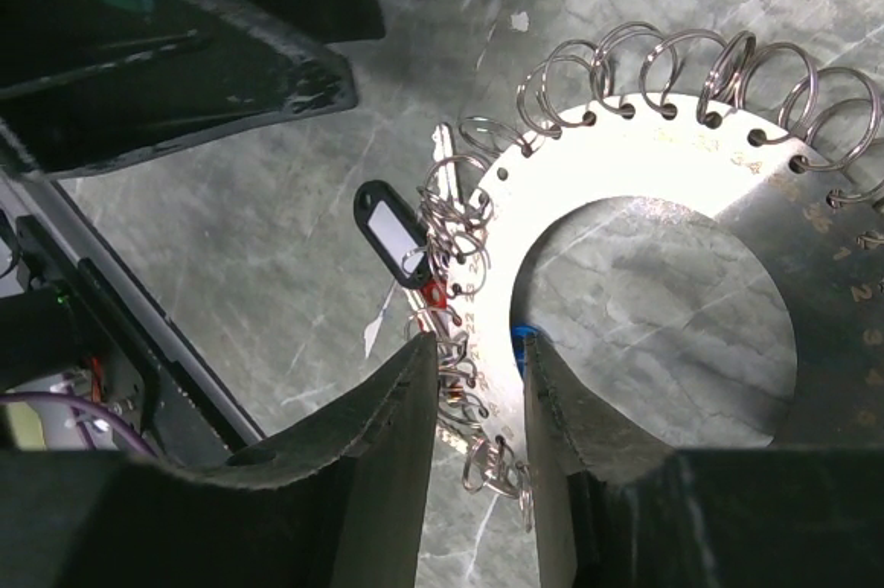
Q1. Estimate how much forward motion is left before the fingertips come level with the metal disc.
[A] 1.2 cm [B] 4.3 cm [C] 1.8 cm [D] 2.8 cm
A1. B

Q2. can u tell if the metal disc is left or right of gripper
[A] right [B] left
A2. A

